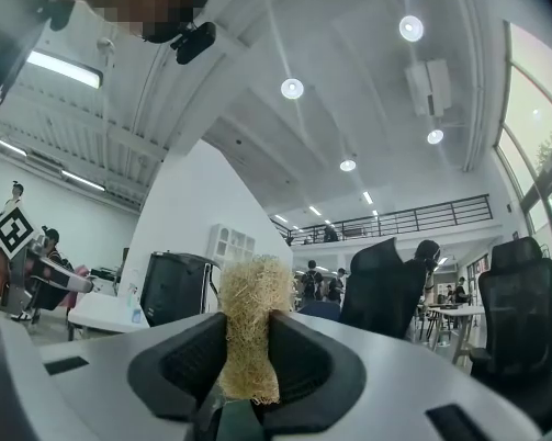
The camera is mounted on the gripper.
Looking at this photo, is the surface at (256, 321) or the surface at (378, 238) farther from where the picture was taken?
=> The surface at (378, 238) is the more distant one.
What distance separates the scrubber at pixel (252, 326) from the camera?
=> Looks like 0.3 ft.
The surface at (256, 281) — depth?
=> 0.3 ft, roughly.
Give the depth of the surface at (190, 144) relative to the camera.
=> About 6.0 ft from the camera.
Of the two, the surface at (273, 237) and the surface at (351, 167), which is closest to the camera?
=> the surface at (273, 237)
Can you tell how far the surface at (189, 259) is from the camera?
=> Close to 4.6 ft.
